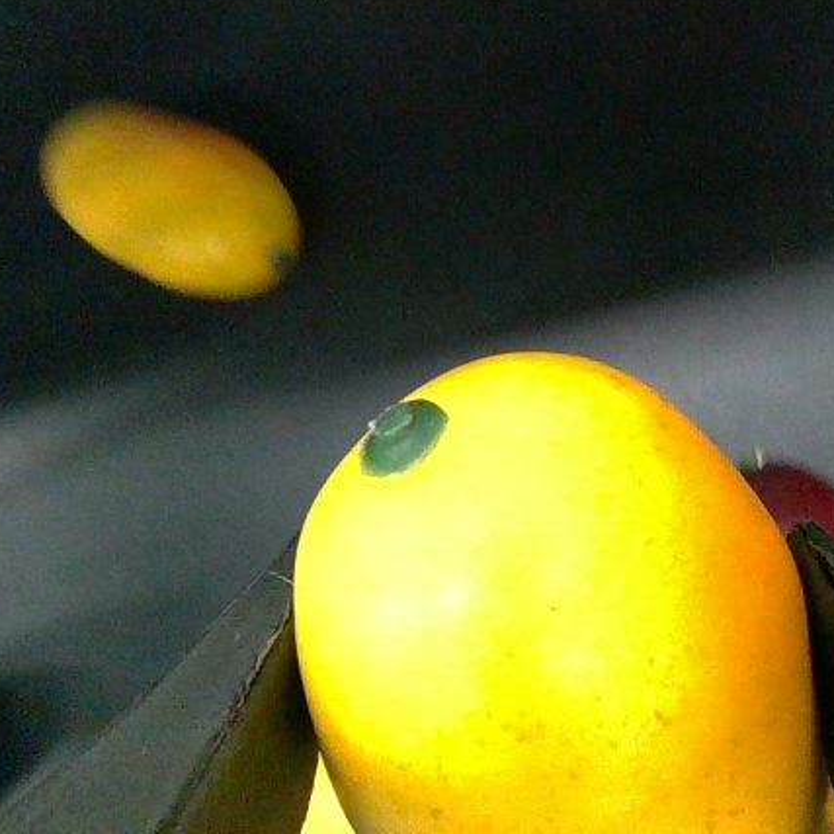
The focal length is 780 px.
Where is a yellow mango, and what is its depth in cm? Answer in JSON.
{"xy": [551, 610], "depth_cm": 6.9}
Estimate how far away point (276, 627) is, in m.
0.08
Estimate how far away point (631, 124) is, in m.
0.29
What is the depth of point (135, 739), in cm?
6.4
